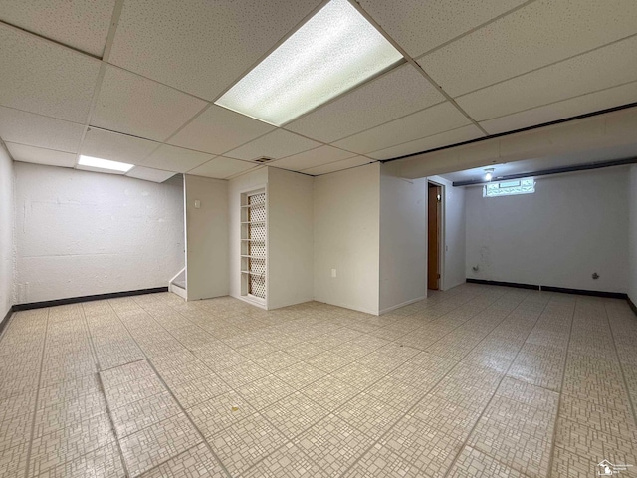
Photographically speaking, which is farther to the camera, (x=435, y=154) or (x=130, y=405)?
(x=435, y=154)

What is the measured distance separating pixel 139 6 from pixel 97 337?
3.48 m

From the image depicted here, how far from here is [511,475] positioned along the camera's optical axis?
1.28 meters

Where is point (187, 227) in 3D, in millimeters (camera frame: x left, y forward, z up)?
(2447, 4738, 214)

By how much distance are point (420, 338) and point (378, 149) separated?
240 cm

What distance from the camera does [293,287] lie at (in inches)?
181

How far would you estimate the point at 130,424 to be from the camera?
164cm

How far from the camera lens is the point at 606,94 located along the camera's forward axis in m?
1.97

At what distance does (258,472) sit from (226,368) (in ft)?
3.86

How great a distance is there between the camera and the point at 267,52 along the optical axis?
1556 mm

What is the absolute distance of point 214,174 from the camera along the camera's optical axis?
4.74 m

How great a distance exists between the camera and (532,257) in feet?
18.9

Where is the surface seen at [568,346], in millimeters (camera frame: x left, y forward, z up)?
(-2775, 2809, -1186)

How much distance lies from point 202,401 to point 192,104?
7.69ft

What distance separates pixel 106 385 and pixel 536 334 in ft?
15.1

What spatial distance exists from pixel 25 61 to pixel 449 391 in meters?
3.69

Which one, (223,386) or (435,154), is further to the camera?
(435,154)

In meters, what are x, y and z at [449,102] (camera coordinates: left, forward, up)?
(-1.08, 2.09, 1.13)

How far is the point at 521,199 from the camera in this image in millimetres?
5910

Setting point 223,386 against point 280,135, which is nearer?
point 223,386

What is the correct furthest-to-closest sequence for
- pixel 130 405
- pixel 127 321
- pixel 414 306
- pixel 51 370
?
pixel 414 306 > pixel 127 321 > pixel 51 370 > pixel 130 405

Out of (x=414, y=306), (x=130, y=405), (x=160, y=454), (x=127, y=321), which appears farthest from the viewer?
(x=414, y=306)

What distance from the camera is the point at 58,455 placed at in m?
1.40
